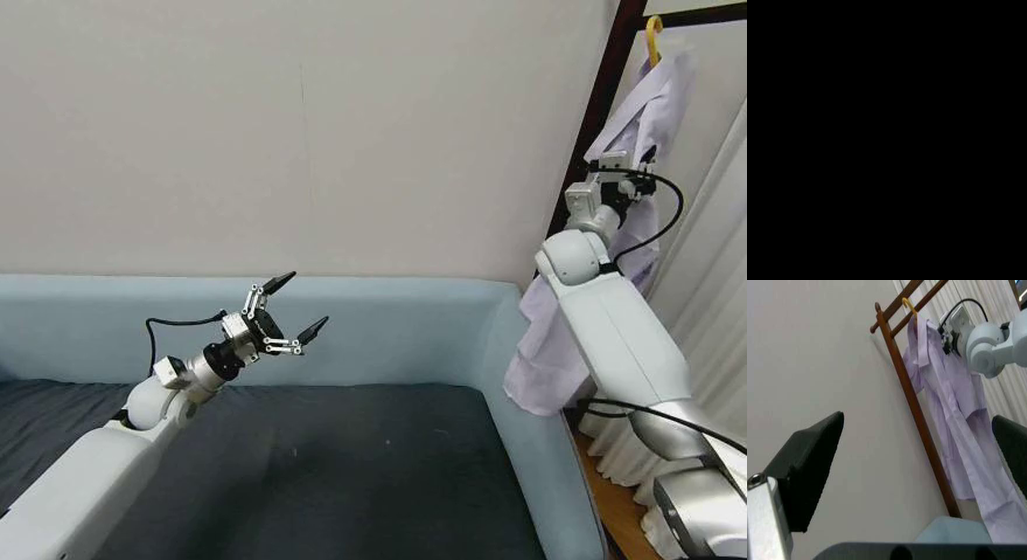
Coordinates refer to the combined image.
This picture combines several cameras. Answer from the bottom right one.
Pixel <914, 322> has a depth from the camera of 33 inches.
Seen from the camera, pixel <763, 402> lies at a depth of 20 inches.
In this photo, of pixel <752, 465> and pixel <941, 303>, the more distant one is pixel <941, 303>.
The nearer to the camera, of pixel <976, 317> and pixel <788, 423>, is pixel <788, 423>.
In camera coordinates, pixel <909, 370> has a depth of 37 inches.
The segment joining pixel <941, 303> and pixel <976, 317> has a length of 9 inches.
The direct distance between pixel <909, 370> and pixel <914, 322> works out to 7 inches.
